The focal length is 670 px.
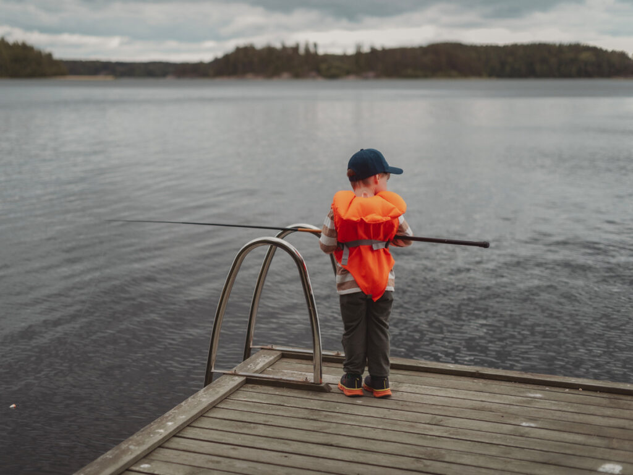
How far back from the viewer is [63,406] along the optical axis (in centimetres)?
595

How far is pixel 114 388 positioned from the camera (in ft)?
20.6

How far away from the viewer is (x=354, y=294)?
3.94 meters

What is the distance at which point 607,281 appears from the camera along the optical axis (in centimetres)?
910

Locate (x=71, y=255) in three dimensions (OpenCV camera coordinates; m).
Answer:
(-3.91, 0.29, 10.70)

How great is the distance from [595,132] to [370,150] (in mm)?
36727

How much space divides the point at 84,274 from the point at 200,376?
155 inches

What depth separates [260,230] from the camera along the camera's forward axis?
477 inches

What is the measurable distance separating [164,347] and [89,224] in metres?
6.53

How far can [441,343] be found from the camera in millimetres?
7125

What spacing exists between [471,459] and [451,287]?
577cm

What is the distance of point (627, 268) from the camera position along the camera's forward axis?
31.9ft

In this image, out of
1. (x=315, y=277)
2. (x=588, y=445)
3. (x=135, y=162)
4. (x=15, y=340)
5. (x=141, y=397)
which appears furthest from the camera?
(x=135, y=162)

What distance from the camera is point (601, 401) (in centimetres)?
396

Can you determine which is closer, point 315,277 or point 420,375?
point 420,375

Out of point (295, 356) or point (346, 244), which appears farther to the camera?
point (295, 356)

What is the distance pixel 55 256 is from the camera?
10.6 m

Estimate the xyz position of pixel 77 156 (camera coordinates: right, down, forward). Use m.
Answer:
(-8.73, -2.97, 24.52)

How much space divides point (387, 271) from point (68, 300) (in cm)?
584

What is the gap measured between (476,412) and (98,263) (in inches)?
305

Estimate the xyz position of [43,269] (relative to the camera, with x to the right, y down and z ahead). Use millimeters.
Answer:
(-3995, 475, 9820)

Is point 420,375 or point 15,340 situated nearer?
point 420,375

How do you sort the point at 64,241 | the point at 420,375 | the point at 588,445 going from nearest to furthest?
the point at 588,445, the point at 420,375, the point at 64,241
